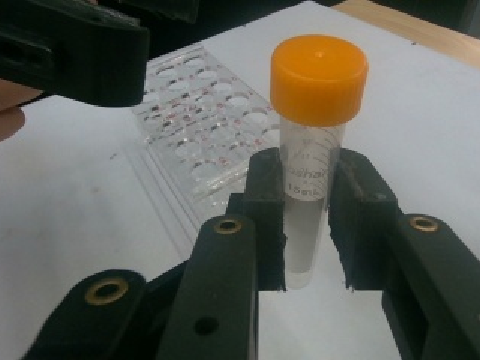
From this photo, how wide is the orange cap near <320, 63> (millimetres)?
17 mm
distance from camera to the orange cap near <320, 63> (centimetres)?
6.0 cm
